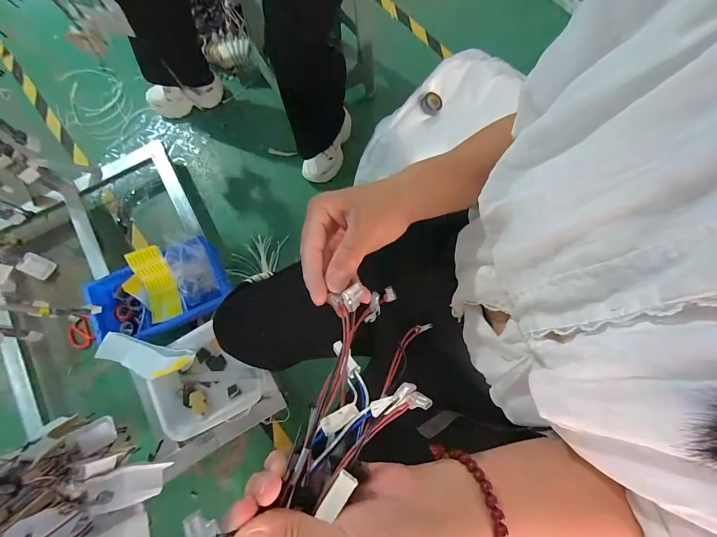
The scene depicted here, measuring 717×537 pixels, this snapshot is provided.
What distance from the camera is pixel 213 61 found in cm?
117.6

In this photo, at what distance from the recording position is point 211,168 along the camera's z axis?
44.19 inches

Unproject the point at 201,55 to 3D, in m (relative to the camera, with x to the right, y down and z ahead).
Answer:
(-0.549, -0.749, 1.104)

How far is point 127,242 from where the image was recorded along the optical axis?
108.9 cm

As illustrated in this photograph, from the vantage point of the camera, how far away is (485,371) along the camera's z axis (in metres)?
0.311

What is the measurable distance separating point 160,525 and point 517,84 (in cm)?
151.1

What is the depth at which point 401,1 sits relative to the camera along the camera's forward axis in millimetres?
1291

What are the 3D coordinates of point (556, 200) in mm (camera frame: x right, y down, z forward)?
(132, -46, 210)

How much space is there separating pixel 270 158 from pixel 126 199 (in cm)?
51.4

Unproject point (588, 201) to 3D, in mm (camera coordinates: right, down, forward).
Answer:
(141, -42, 194)

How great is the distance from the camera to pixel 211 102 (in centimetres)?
117.8

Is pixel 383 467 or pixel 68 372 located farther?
pixel 68 372

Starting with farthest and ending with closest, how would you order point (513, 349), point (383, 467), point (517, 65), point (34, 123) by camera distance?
1. point (517, 65)
2. point (34, 123)
3. point (513, 349)
4. point (383, 467)

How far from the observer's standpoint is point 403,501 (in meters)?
0.190

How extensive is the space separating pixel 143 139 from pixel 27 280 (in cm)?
62.5

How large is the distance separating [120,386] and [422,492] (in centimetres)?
121.4

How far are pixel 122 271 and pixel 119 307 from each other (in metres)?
0.107

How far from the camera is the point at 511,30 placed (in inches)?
58.18

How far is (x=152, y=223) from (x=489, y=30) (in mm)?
1661

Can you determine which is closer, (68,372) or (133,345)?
(133,345)

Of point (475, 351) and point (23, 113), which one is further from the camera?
point (23, 113)

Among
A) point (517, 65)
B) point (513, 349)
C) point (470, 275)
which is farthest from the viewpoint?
point (517, 65)

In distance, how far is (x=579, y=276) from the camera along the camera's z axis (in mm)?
209
